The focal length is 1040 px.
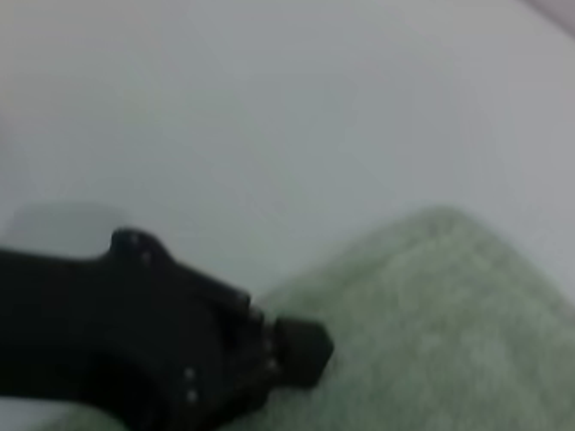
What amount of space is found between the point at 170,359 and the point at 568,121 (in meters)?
0.230

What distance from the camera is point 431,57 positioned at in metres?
0.485

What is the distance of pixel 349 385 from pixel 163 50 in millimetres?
198

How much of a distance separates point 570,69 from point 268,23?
13.9cm

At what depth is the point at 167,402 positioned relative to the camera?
30.5 centimetres

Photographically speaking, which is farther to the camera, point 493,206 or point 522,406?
point 493,206

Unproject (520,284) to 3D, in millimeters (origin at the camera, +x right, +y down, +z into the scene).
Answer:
(87, 26, 392)

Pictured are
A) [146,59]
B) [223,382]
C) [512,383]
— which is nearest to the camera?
[223,382]

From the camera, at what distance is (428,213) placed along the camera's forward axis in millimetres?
419

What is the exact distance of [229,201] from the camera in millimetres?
423

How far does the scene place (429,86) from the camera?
0.471m

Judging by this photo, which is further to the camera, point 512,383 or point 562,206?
point 562,206

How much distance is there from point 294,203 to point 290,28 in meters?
0.111

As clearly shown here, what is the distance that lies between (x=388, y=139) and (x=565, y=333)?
11.8 cm

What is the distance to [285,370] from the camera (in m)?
0.339

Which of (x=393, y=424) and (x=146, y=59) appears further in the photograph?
(x=146, y=59)

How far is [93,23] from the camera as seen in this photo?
0.494 metres

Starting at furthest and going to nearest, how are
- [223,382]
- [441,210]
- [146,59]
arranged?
[146,59]
[441,210]
[223,382]

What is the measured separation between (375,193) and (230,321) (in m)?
0.113

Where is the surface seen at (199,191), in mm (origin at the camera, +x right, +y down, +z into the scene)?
(-36, -10, 426)

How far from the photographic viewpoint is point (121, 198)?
423 mm

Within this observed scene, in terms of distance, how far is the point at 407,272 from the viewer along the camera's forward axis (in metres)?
0.395

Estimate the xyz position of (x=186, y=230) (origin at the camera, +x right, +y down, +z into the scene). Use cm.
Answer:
(-4.0, 0.6, 41.2)
